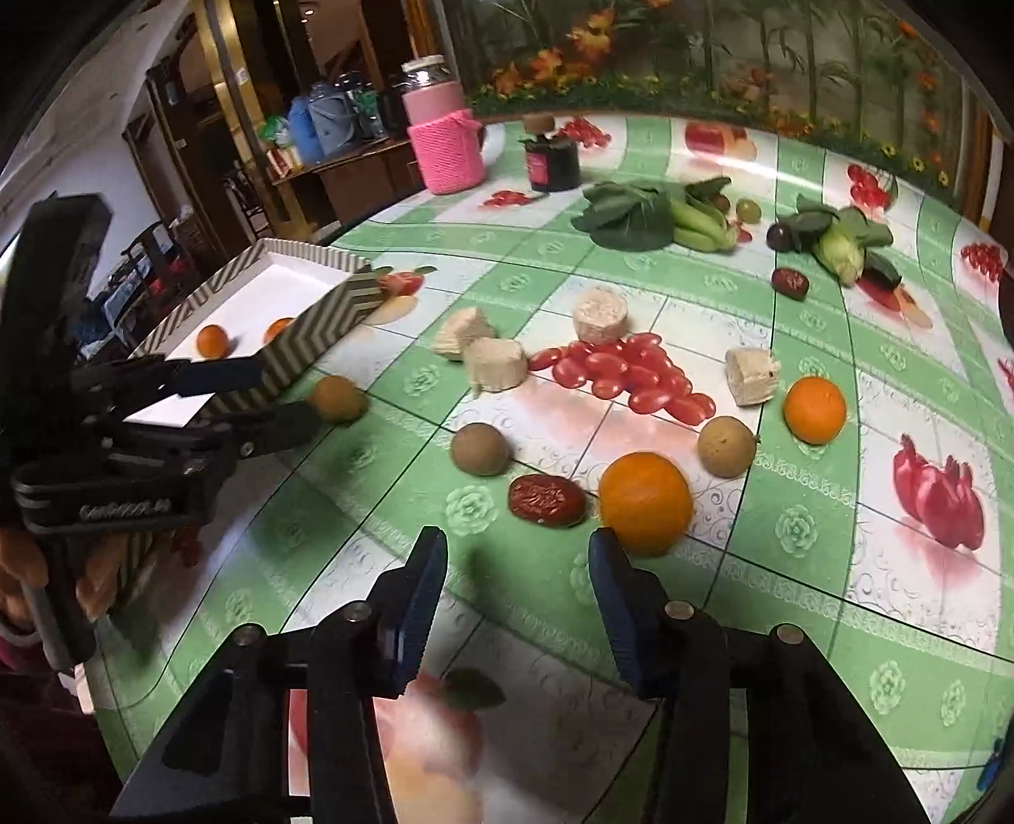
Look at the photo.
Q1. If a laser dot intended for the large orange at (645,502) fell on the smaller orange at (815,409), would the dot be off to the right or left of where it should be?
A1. right

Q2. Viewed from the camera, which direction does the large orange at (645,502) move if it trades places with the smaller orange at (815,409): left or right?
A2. right

